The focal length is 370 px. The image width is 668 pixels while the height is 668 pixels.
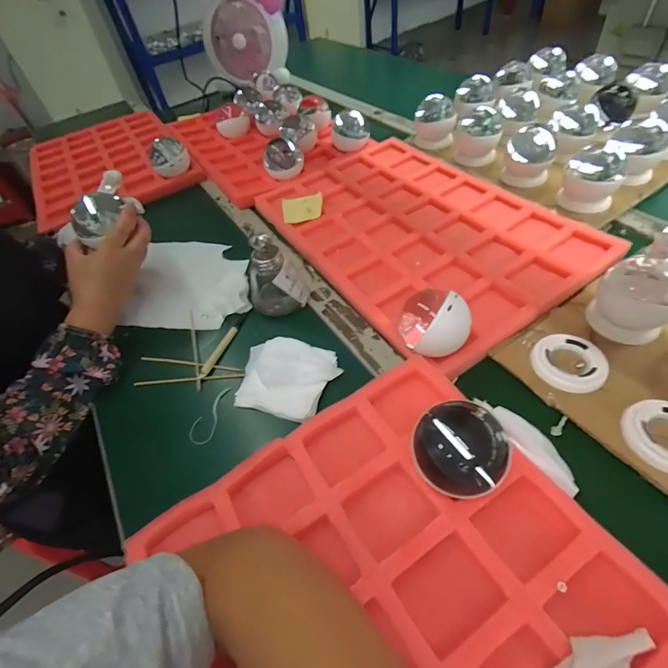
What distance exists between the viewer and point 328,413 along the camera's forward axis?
1.231 ft

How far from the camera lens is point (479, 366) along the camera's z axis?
1.394 ft

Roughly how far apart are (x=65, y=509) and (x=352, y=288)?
0.52 meters

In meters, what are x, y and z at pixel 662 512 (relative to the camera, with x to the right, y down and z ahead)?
(0.272, 0.148, 0.309)

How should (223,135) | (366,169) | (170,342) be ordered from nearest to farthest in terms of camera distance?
1. (170,342)
2. (366,169)
3. (223,135)

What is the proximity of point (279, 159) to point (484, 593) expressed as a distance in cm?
70.7

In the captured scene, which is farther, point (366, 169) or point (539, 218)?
point (366, 169)

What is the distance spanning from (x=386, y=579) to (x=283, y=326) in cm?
33.2

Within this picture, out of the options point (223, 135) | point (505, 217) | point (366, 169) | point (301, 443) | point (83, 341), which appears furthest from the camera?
point (223, 135)

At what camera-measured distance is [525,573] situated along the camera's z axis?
0.28m

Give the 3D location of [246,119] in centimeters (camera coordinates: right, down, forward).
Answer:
(-20.8, -51.0, 88.5)

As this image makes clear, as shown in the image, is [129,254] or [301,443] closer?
[301,443]

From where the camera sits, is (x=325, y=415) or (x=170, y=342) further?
(x=170, y=342)

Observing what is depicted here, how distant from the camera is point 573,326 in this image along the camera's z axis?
0.43 m

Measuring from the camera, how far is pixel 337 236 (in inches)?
23.07

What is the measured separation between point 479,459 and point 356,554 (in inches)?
4.88

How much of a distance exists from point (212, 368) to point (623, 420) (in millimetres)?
443

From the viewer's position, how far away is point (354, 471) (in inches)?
13.27

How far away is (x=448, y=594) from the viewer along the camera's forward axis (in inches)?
10.83

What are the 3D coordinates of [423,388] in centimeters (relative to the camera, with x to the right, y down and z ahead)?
(9.3, 5.6, 38.6)

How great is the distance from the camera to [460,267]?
20.17 inches

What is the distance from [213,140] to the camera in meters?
0.88

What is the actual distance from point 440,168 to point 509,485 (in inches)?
22.31
